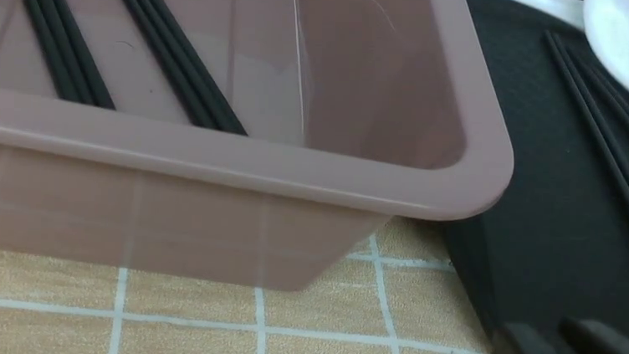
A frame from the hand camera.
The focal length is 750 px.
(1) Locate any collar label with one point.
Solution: not in this picture
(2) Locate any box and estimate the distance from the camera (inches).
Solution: (138, 140), 6.9 inches
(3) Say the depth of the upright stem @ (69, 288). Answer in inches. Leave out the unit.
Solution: not visible
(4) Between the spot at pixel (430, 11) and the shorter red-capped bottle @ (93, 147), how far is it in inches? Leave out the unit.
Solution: can't see any shorter red-capped bottle
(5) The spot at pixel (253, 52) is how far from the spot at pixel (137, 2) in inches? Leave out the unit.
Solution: 2.4
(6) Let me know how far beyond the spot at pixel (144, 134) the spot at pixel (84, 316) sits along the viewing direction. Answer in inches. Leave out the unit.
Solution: 2.4
